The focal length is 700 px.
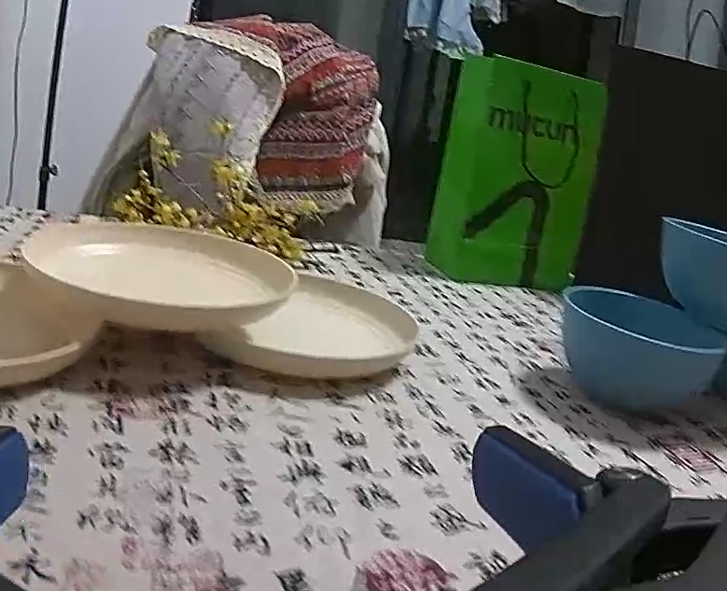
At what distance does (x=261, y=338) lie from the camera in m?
0.528

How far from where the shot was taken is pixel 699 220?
809mm

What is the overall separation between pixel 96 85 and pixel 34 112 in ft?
0.638

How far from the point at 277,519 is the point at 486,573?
10.2 centimetres

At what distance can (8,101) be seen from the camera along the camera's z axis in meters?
1.744

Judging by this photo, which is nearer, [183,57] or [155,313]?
[155,313]

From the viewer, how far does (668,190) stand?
818 millimetres

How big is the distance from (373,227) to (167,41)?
0.578m

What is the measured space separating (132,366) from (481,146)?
0.513m

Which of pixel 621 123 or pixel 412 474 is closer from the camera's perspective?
pixel 412 474

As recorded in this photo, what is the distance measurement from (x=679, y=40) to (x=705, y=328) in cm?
249.9

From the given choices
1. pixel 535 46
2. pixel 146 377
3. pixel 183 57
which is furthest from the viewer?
pixel 535 46

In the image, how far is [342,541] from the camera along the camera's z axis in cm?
31.1

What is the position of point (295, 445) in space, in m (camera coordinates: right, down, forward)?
(-0.037, 0.085, 0.389)

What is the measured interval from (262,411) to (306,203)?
0.922 m

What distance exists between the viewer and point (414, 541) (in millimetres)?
323

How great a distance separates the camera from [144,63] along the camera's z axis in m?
1.867

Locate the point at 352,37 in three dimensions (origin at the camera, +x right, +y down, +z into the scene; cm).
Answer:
(-2.1, -85.3, 221.7)

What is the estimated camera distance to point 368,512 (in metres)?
0.339

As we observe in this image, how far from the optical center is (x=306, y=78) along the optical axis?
1.268 metres

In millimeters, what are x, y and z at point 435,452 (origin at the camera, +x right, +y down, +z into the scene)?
(45, 94, 415)

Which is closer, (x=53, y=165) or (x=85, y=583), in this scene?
(x=85, y=583)

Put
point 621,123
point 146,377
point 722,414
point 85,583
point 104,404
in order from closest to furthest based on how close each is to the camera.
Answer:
1. point 85,583
2. point 104,404
3. point 146,377
4. point 722,414
5. point 621,123
